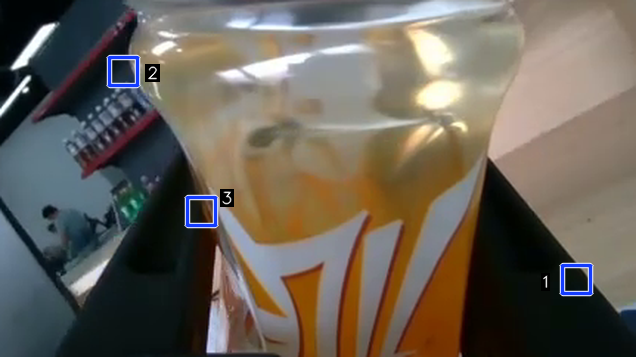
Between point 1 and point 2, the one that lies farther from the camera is point 2.
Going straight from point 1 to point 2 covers 229cm.
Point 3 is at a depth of 9cm.
